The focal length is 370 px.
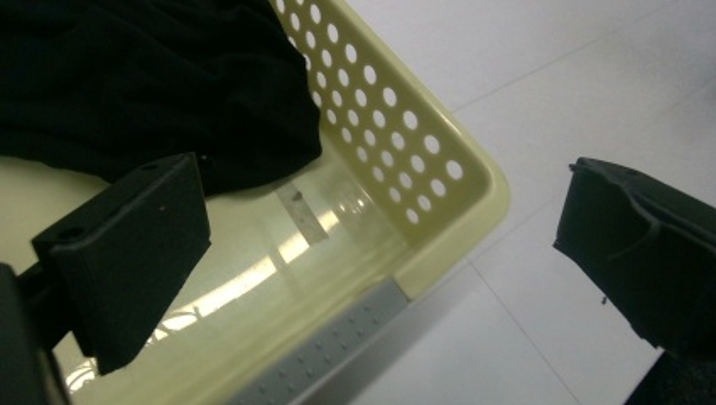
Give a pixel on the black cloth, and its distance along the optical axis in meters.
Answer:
[144, 85], 0.174 meters

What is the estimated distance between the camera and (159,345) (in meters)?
0.16

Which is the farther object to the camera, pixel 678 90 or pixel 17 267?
pixel 678 90

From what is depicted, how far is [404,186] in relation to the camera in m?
0.19

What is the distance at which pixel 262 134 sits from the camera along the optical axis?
7.59 inches

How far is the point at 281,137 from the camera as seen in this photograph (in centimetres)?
19.6

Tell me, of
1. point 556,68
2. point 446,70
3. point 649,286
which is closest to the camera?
point 649,286

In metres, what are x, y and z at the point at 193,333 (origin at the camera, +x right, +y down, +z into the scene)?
(-0.076, 0.060, 0.169)

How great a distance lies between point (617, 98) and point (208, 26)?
1.086 ft

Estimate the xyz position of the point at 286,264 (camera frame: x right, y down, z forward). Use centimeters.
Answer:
(-3.8, 3.2, 19.2)

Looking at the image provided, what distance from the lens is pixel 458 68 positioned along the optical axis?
291 millimetres

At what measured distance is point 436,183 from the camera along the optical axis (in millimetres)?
169

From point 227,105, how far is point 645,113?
346 mm

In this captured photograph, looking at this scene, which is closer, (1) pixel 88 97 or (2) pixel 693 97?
(1) pixel 88 97

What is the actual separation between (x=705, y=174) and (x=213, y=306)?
0.38 metres

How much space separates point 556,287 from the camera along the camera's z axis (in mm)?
222

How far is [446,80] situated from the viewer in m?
0.28
